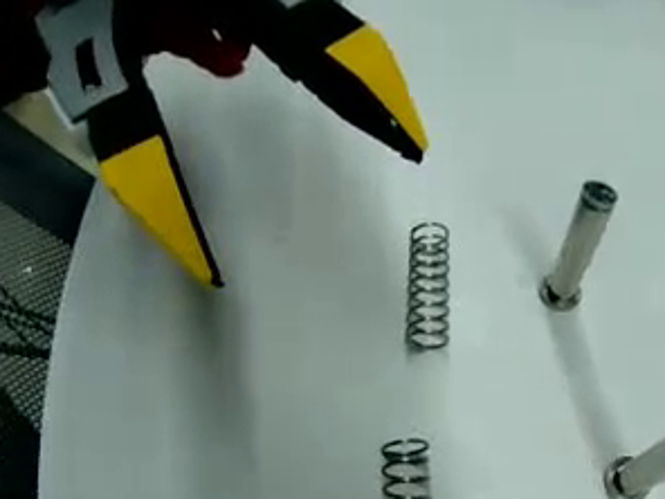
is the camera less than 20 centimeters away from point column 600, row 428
Yes
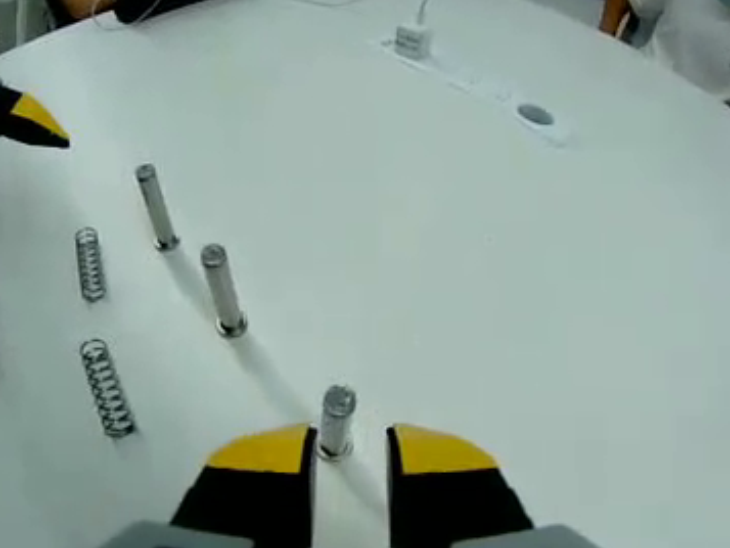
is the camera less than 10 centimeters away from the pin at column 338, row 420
No
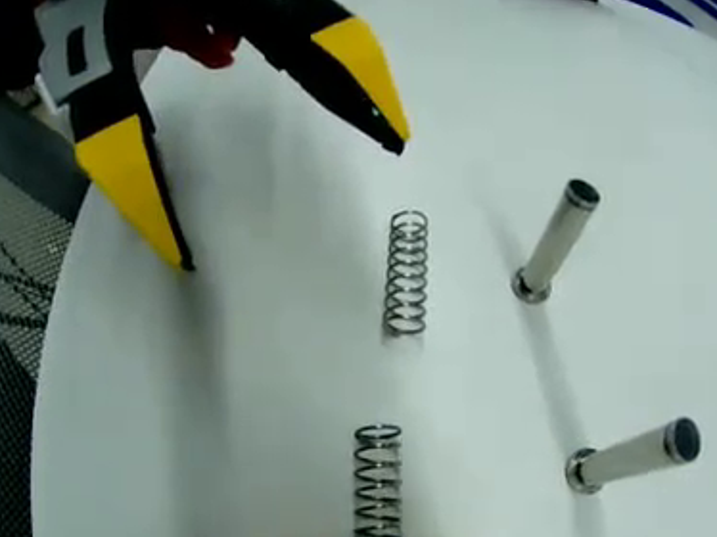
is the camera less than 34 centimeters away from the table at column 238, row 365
Yes
